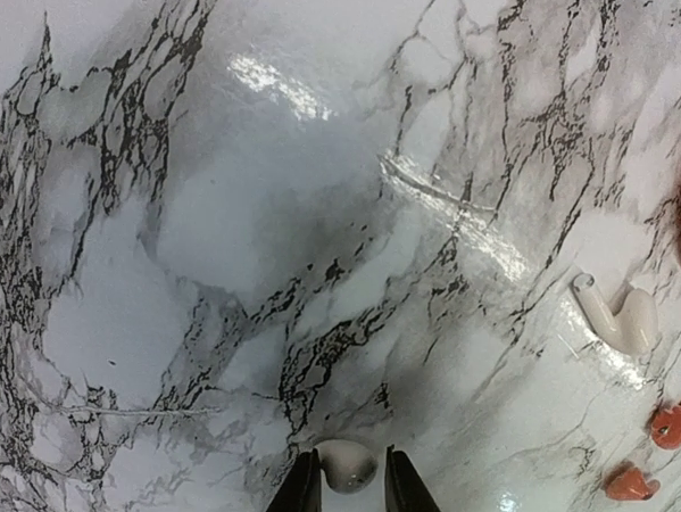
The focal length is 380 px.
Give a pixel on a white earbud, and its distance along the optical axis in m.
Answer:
(345, 468), 0.096 m

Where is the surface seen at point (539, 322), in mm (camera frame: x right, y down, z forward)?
(52, 17, 90)

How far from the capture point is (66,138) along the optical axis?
0.256 ft

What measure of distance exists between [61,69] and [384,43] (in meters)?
0.08

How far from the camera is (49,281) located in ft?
0.29

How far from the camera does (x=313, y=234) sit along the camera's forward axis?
0.08 m

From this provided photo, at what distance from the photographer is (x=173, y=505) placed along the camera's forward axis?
109 millimetres

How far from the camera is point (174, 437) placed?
0.328 ft

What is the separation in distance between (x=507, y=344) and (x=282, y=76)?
0.275 ft

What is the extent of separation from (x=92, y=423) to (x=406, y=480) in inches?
3.94

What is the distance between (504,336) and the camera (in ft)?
0.30

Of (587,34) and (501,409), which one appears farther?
(501,409)

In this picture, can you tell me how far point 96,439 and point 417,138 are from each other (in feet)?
0.44

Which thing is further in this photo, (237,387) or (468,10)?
(237,387)

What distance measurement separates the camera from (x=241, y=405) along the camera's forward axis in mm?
96

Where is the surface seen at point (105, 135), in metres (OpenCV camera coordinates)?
(-0.057, -0.029, 0.078)

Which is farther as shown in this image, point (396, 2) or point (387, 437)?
point (387, 437)

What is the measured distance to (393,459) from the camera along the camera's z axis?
0.08 metres
